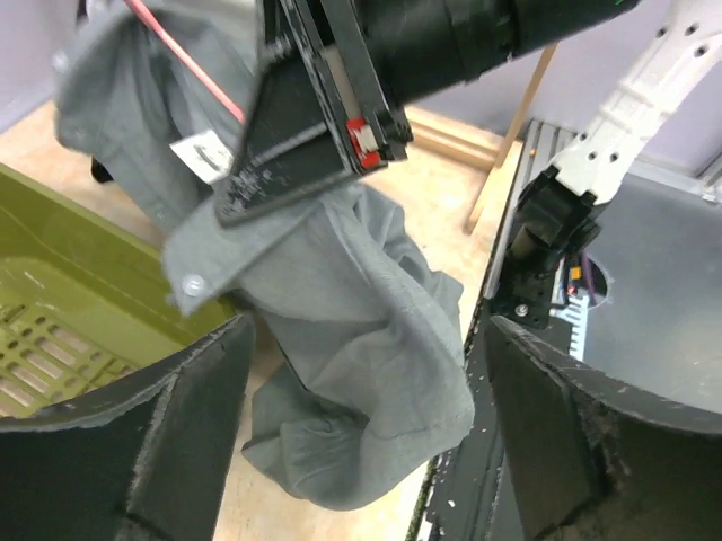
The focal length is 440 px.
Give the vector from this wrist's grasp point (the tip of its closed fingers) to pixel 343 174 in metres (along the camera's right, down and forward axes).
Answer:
(-0.011, -0.061, 0.040)

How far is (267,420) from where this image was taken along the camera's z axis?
0.435 meters

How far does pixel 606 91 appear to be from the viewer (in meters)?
0.687

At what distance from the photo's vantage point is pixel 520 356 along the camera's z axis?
11.3 cm

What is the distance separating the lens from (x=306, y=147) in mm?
197

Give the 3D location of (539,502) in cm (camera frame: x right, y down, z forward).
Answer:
(4.0, 5.4, 10.1)

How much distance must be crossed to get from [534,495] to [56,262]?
0.541 metres

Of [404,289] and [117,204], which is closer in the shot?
[404,289]

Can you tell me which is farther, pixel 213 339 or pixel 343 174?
pixel 343 174

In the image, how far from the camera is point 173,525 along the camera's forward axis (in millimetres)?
91

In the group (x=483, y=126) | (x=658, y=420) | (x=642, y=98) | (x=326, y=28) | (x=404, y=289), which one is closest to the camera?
(x=658, y=420)

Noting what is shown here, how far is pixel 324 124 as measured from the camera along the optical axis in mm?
190

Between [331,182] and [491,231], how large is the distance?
0.457m

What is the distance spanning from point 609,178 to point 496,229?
19.7 centimetres

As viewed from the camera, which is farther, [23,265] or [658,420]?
[23,265]

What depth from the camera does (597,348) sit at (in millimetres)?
523

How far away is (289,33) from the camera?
184 mm

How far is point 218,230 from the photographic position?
0.730 ft

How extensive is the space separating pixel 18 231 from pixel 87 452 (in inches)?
20.88

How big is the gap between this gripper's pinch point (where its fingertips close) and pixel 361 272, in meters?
0.066

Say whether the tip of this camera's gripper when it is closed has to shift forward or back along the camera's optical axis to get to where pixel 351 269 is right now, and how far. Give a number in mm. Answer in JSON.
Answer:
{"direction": "forward", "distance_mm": 66}

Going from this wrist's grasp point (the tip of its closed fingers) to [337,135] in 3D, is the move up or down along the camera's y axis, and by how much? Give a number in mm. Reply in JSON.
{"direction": "up", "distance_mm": 75}

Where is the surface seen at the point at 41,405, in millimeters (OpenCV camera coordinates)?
(-305, 126, 409)

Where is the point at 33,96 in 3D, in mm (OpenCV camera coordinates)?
(-516, -271, 674)

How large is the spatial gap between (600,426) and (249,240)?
0.179 metres

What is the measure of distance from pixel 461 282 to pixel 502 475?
0.227m

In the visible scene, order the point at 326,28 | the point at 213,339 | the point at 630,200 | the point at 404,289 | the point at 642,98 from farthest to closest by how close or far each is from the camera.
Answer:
the point at 630,200 → the point at 642,98 → the point at 404,289 → the point at 326,28 → the point at 213,339
